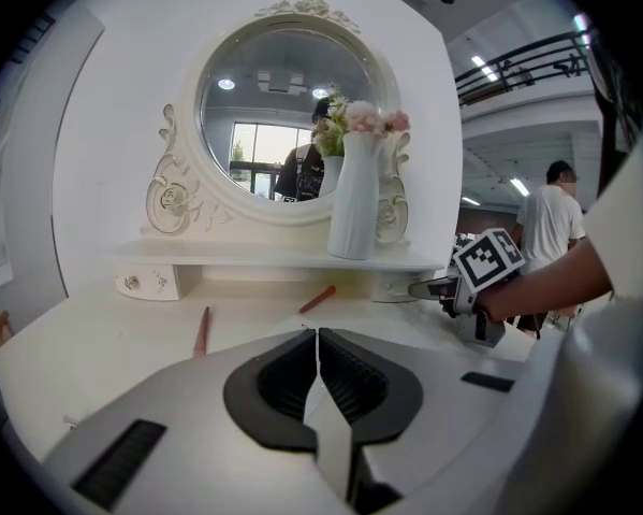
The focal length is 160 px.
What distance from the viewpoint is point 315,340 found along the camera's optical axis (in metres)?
0.10

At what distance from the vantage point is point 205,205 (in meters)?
0.30

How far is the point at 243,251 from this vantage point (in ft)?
0.92

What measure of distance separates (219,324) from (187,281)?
13.4 centimetres

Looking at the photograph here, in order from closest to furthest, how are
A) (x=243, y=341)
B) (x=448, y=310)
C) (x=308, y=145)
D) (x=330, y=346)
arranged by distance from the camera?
(x=330, y=346) < (x=243, y=341) < (x=448, y=310) < (x=308, y=145)

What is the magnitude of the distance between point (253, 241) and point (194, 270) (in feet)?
0.47

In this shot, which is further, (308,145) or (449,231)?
(449,231)

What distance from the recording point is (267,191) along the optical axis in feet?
1.10

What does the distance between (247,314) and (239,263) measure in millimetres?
84

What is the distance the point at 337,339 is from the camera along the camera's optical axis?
9.3 cm

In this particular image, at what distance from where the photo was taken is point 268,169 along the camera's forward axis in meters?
0.33

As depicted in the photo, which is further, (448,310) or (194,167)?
(194,167)

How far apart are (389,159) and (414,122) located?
7.50 inches

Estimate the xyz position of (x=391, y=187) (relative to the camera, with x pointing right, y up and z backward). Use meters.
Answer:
(0.179, 0.177, -0.376)

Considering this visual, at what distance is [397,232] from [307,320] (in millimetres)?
325

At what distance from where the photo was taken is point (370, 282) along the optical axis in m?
0.34

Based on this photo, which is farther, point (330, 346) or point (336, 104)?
point (336, 104)

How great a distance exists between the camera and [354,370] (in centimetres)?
7.1

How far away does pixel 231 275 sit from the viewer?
34.4 cm

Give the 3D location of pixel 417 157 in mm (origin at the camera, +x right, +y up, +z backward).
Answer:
(278, 287, -385)

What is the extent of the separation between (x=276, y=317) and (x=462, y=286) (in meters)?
0.29

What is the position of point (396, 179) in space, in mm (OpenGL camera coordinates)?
(192, 198, -366)

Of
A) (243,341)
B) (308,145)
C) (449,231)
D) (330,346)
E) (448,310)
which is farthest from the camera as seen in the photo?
(449,231)
